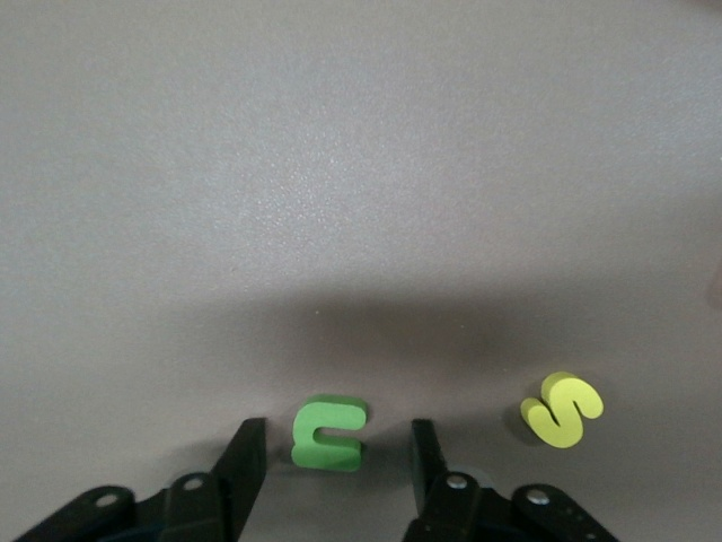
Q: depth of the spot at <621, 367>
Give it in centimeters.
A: Around 15.2 centimeters.
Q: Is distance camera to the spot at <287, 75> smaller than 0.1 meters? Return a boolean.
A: false
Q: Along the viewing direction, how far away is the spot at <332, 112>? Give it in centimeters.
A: Its depth is about 14.6 centimeters.
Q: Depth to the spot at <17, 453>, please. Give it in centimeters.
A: Its depth is about 15.2 centimeters.
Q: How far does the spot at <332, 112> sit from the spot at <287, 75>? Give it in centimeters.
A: Approximately 1.9 centimeters.
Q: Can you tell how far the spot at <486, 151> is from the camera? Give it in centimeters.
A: Depth: 14.7 centimeters.
